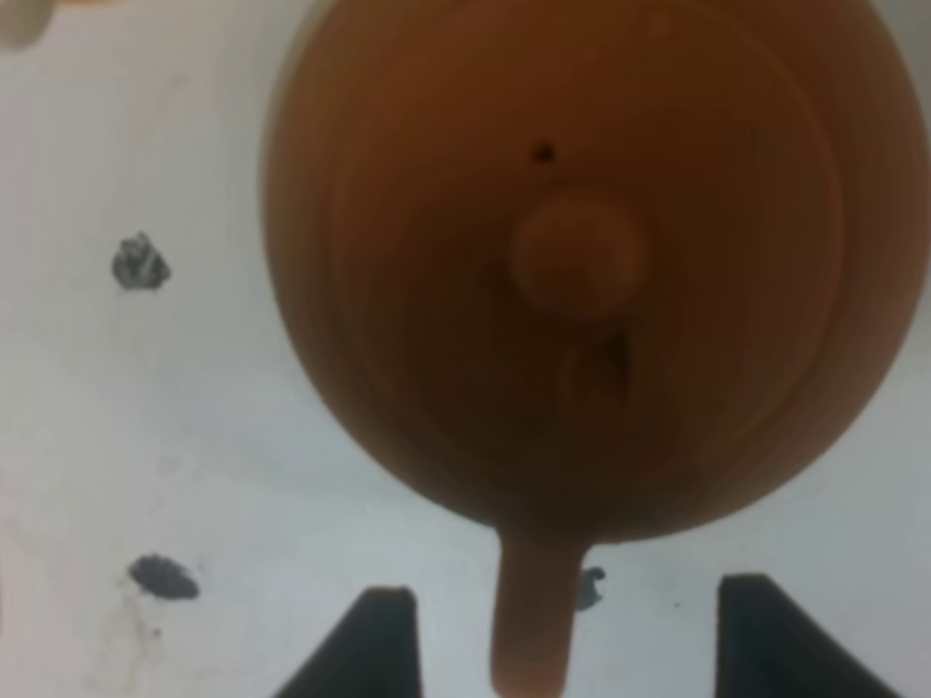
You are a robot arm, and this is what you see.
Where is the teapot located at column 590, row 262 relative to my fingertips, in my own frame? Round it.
right by 0.00 m; up by 0.04 m; forward by 0.00 m
